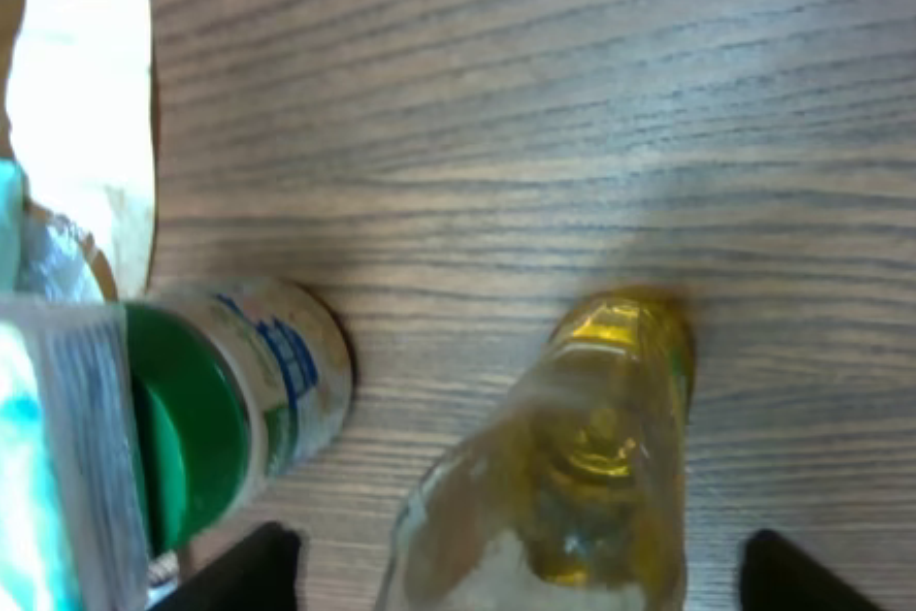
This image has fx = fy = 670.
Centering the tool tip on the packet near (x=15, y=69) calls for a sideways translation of 18 centimetres left.
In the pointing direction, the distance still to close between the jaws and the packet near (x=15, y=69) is 16 centimetres.
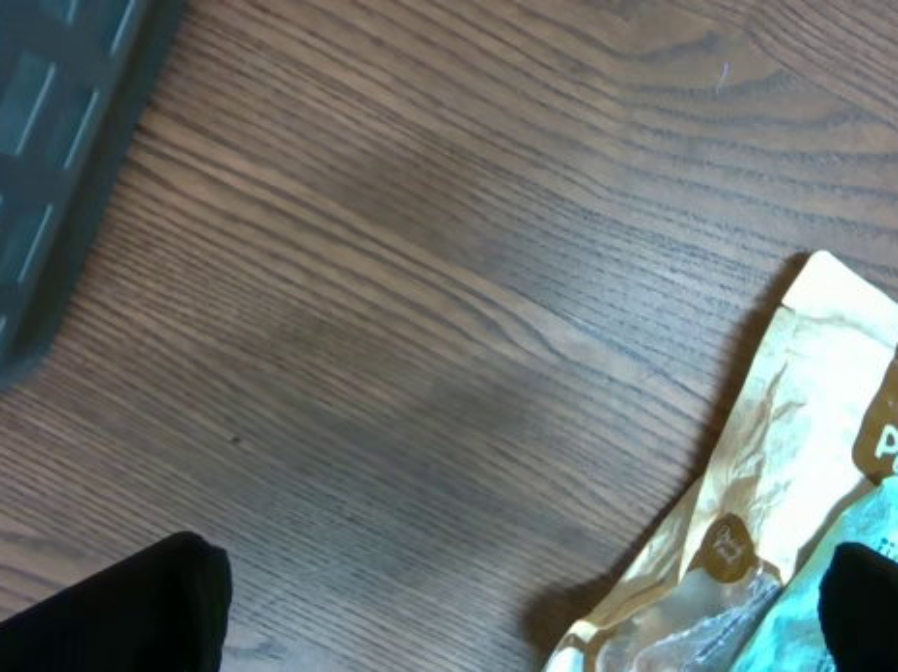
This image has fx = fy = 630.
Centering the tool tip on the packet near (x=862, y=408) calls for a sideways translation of 12 centimetres right.
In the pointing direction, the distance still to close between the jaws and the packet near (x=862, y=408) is 12 centimetres.
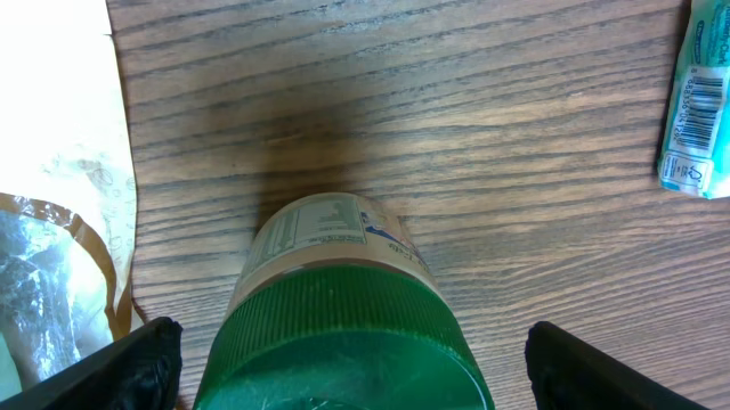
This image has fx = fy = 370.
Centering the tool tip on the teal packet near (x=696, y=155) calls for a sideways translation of 13 centimetres right.
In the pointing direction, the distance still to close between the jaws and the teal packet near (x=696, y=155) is 6 centimetres.
